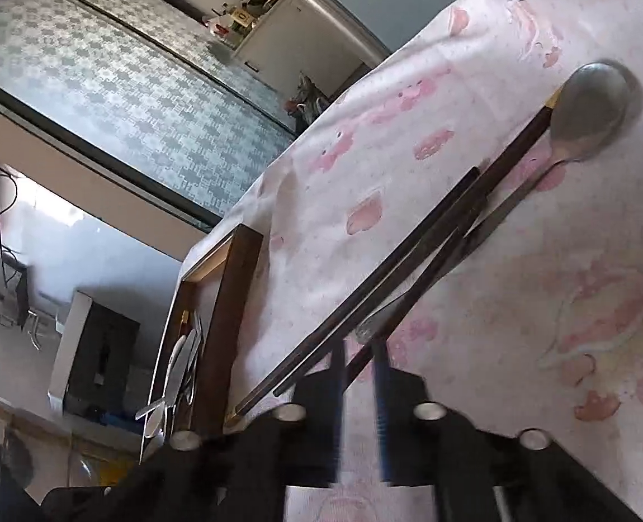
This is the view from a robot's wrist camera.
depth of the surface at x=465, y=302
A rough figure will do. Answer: Approximately 13 centimeters
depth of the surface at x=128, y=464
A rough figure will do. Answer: Approximately 102 centimeters
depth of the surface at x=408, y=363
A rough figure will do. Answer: Approximately 14 centimeters
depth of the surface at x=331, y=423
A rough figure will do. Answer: Approximately 8 centimeters
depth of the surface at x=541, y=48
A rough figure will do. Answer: Approximately 14 centimeters
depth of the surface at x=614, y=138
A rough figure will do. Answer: Approximately 9 centimeters
